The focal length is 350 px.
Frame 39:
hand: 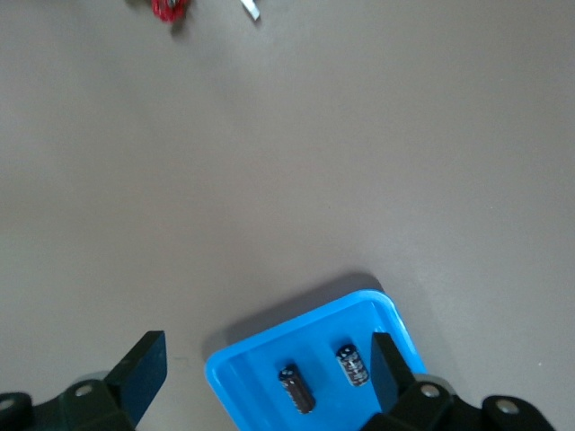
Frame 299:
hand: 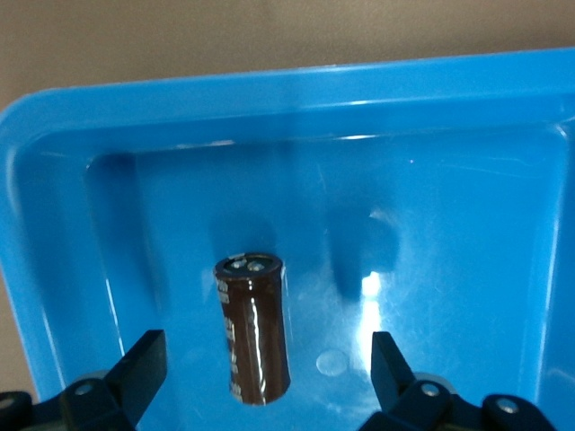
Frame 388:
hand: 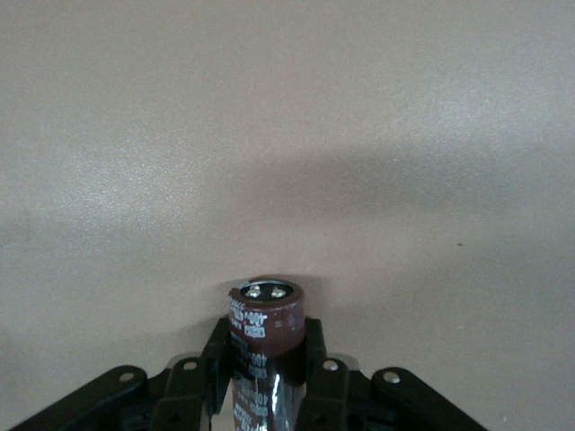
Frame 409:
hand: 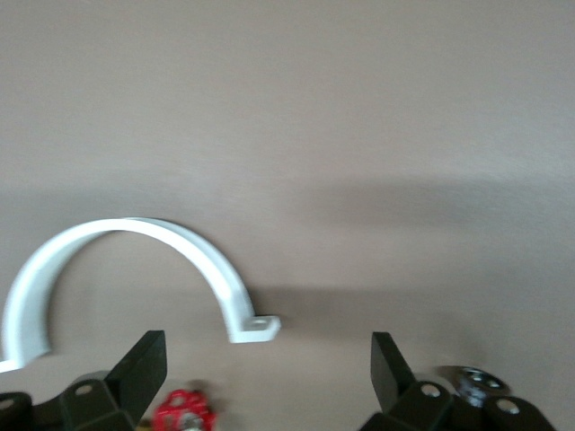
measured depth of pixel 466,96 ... 0.22 meters
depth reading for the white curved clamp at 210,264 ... 0.22 meters
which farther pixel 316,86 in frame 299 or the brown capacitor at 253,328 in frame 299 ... the brown capacitor at 253,328 in frame 299
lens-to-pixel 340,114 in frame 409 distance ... 0.23 meters
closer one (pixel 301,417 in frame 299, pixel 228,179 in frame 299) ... pixel 228,179 in frame 299
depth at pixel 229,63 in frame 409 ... 0.23 meters
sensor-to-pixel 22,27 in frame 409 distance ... 0.24 meters
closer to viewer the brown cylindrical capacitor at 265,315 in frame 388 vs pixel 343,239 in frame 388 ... the brown cylindrical capacitor at 265,315 in frame 388
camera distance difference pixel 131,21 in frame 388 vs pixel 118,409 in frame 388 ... 0.05 meters
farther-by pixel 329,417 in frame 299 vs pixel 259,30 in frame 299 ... 0.04 meters
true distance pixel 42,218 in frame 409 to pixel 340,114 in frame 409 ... 0.22 meters
